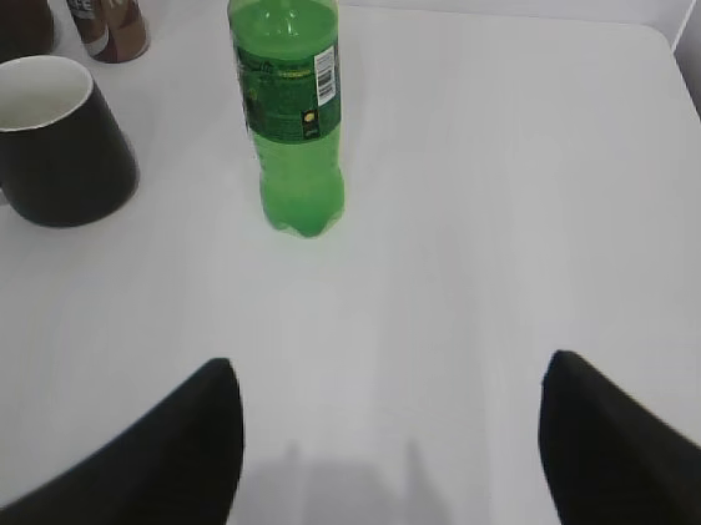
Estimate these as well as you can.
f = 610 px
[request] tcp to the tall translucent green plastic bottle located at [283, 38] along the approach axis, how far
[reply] Around 24.5 cm.
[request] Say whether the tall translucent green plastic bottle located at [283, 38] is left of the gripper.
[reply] Yes.
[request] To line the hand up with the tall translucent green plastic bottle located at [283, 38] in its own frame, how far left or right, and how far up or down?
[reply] 5.4 cm left; 5.4 cm up.
